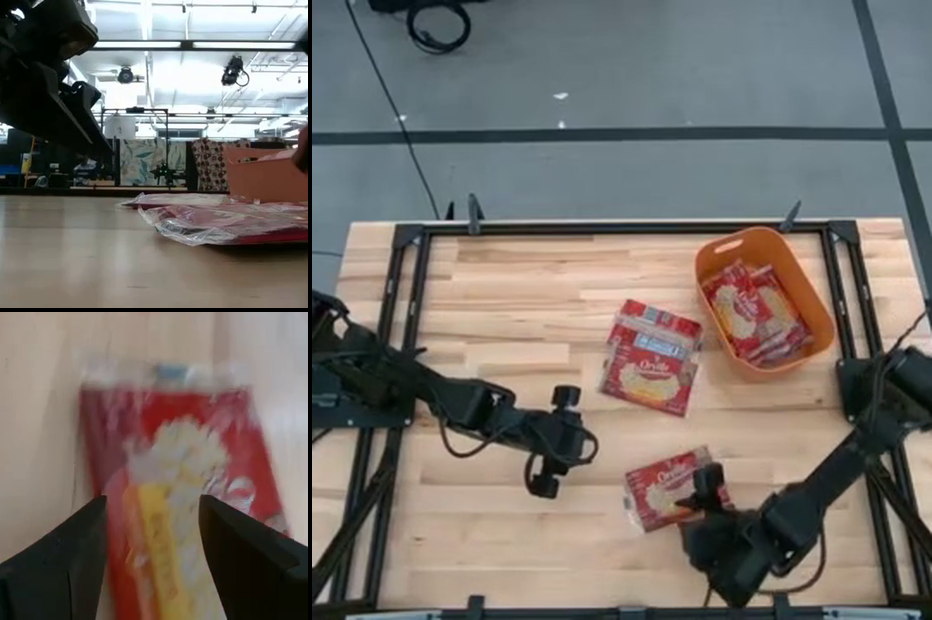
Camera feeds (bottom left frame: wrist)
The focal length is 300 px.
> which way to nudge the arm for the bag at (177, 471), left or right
right
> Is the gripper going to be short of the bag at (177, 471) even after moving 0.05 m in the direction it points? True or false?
false
